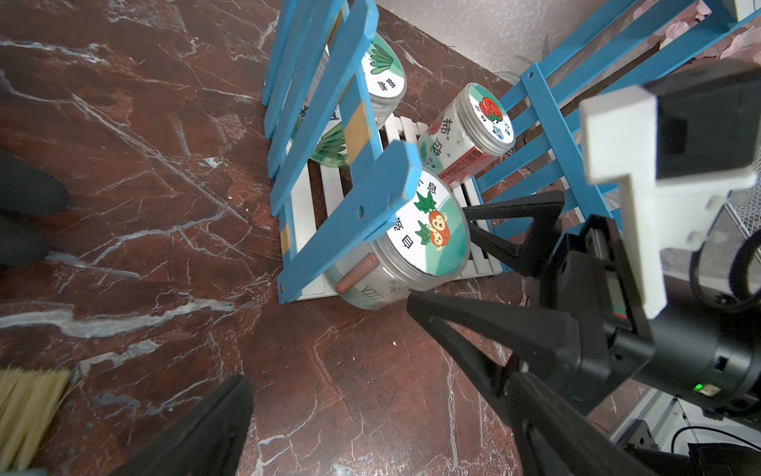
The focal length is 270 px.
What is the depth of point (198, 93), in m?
0.238
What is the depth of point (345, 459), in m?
0.196
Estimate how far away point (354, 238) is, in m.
0.114
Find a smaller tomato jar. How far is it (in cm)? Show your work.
Location: (469, 136)
Endpoints: (440, 114), (492, 161)
Span in pixels = sqrt((492 - 440)^2 + (161 - 114)^2) = 70 px
True span ≈ 7.9 cm
Depth = focal length * true span / span in pixels = 270 * 7.9 / 70 = 30.5 cm
